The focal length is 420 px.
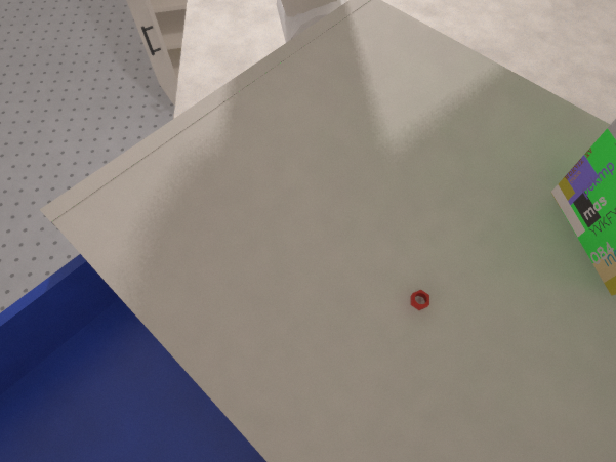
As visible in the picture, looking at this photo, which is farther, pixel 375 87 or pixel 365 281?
pixel 375 87

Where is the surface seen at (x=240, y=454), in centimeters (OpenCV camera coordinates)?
(-4.6, 15.2, 28.8)

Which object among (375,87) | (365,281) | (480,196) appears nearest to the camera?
(365,281)

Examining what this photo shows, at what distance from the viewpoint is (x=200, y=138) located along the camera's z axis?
0.30 meters

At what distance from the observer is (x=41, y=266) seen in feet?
4.85

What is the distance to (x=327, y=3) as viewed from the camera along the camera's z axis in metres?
0.49

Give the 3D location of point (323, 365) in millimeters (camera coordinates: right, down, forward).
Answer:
(8, 71, 225)

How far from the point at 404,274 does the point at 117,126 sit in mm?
1822

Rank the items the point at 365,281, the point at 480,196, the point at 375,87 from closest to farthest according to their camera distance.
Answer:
the point at 365,281
the point at 480,196
the point at 375,87

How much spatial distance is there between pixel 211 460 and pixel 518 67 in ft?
2.69

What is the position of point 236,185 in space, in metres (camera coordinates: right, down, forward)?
(-0.047, -0.030, 0.281)

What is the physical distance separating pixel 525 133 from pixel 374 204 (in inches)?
5.03

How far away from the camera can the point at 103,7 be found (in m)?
2.18

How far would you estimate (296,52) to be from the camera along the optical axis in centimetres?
34.5

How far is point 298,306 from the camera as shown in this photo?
9.46 inches

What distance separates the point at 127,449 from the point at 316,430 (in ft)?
0.52

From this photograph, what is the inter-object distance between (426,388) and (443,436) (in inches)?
0.91

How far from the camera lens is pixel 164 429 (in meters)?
0.30

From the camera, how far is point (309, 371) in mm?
223

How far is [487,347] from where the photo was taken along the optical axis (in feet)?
0.75

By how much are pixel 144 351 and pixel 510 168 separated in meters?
0.30

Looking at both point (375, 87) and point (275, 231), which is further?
point (375, 87)

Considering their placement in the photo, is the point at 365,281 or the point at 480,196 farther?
the point at 480,196
